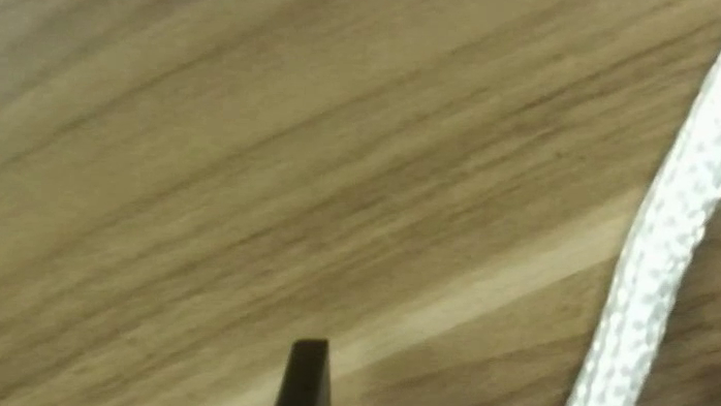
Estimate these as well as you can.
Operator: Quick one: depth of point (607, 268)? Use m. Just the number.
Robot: 0.166
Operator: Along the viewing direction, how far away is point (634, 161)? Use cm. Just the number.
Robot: 16.2
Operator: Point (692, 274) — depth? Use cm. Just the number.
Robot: 16.6
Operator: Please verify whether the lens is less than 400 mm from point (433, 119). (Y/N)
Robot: Y
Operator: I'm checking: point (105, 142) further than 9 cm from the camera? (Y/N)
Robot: Y
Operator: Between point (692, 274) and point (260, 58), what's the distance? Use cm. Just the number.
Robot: 10.5
